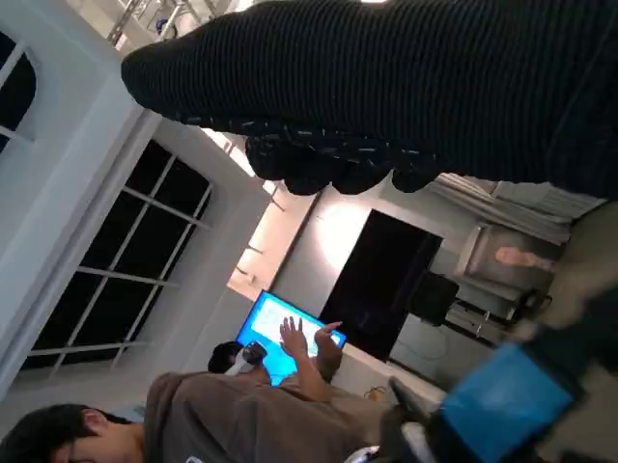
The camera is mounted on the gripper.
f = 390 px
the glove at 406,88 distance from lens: 6 cm
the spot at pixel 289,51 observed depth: 7 cm
